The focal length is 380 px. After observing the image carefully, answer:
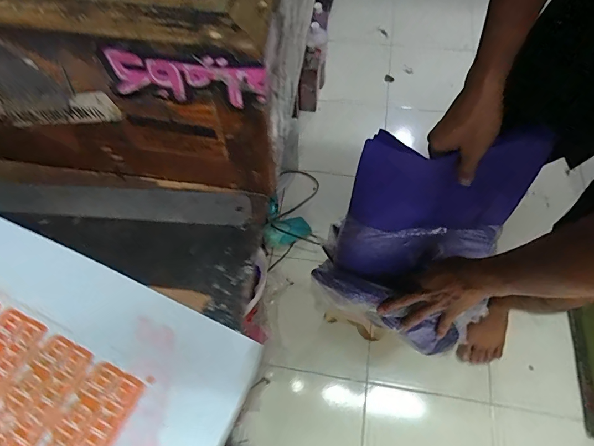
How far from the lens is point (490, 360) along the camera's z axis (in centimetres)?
98.0

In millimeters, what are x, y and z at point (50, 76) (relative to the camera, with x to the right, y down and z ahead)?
(-157, -93, 238)

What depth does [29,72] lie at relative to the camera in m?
0.24

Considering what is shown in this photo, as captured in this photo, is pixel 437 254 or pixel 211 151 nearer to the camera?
pixel 211 151

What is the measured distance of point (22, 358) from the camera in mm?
271

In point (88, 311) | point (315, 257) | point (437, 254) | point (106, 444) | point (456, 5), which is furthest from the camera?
point (456, 5)

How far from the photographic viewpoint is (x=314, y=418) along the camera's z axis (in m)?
0.94

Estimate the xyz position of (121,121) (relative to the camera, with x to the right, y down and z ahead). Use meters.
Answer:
(-0.124, -0.072, 0.266)

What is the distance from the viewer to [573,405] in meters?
0.95

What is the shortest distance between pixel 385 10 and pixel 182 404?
1799 millimetres

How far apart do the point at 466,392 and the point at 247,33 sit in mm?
1036

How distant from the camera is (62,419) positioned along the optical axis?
251 millimetres

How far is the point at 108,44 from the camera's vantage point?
0.20 meters

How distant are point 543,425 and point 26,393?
3.608ft

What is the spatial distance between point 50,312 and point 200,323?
0.12 meters

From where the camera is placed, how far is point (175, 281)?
29.4cm

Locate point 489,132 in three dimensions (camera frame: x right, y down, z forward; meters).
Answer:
(0.218, -0.103, 0.444)

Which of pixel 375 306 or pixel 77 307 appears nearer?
pixel 77 307

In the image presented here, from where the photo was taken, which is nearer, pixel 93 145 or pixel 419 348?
pixel 93 145

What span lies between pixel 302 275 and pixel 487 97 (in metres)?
0.73

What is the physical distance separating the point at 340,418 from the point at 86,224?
33.64 inches

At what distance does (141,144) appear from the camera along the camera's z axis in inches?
11.39

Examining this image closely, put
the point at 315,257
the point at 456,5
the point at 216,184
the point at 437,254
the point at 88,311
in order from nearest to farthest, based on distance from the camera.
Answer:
1. the point at 88,311
2. the point at 216,184
3. the point at 437,254
4. the point at 315,257
5. the point at 456,5
